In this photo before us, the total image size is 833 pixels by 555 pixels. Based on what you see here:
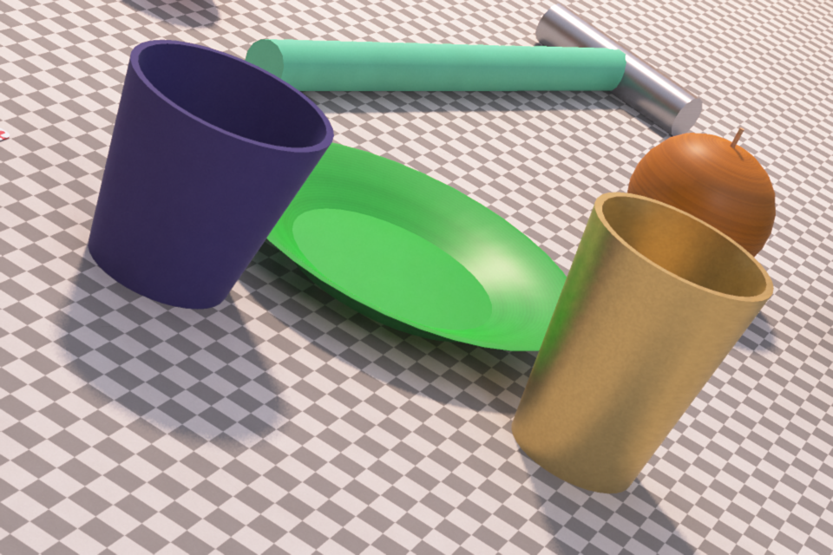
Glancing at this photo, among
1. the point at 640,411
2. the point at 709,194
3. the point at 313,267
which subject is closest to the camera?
the point at 640,411

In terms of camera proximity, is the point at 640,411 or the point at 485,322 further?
the point at 485,322

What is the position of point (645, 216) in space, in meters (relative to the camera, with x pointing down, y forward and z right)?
(-0.024, 0.842, 0.088)

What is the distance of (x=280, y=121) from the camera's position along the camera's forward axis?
84.0cm

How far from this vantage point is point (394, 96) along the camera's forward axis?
1.123m

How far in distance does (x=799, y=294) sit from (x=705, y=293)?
0.356 meters

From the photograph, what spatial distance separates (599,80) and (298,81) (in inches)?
10.46

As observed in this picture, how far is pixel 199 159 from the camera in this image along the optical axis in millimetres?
777

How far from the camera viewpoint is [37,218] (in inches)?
32.63

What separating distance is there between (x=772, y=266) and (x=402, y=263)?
0.947ft

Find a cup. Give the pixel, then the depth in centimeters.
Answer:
(633,339), 79.3 centimeters

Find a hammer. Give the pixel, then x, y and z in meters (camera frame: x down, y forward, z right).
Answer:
(488, 68), at (-0.112, 1.167, 0.039)

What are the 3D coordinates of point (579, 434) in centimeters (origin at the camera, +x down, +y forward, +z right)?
(5.8, 81.6, 6.1)

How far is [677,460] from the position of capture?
2.904 ft

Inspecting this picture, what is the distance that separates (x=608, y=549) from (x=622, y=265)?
0.103 metres

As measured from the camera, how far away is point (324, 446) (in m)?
0.769

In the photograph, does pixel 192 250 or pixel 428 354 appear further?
pixel 428 354

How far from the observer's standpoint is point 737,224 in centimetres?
103.7

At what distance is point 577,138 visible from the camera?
3.910 feet
